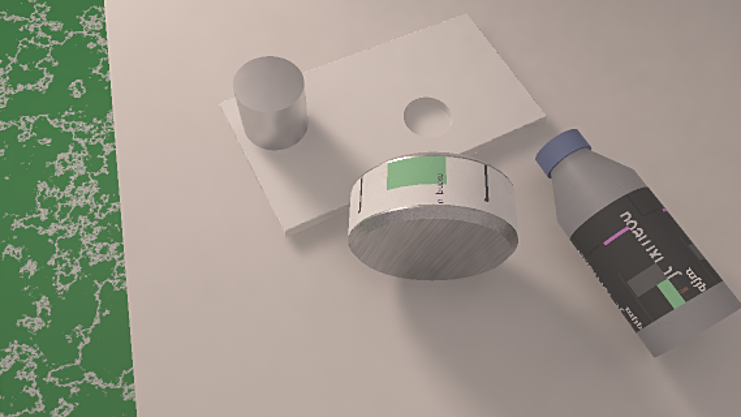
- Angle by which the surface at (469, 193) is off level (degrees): 16
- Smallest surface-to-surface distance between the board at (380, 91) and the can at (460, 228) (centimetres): 1.8
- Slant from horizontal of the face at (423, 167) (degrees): 12
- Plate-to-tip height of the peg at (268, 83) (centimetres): 3.8
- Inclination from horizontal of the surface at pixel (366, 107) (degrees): 0
